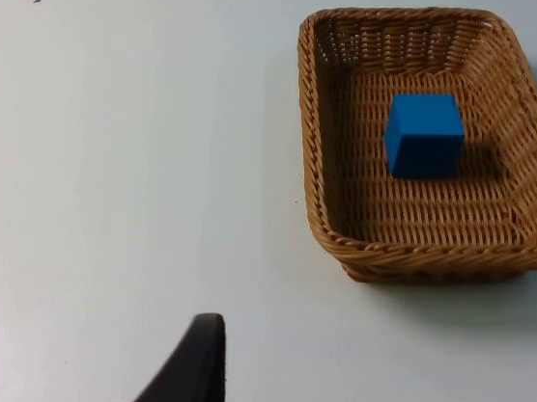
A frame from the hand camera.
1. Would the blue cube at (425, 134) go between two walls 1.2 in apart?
no
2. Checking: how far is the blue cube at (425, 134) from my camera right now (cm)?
47 cm
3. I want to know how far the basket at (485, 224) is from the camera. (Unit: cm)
47 cm
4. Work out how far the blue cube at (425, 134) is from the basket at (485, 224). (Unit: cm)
9 cm
